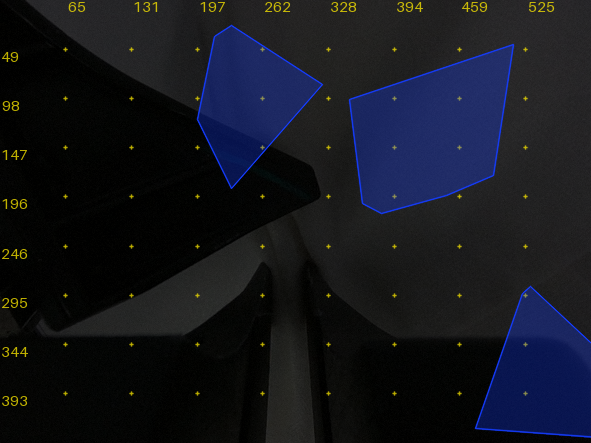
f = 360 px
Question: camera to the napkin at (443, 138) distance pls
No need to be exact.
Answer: Roughly 111 millimeters.

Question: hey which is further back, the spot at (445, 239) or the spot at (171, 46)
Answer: The spot at (171, 46).

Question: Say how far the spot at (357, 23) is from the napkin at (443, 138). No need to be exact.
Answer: Roughly 48 millimeters.

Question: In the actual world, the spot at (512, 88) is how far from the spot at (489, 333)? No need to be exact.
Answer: Roughly 75 millimeters.

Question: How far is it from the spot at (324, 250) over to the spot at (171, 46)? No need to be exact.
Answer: Roughly 122 millimeters.

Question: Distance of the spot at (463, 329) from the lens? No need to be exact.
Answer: Roughly 121 millimeters.

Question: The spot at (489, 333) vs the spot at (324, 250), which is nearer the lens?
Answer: The spot at (489, 333).

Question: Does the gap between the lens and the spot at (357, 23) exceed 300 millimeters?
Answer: Nope.

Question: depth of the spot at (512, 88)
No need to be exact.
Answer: Roughly 99 millimeters.

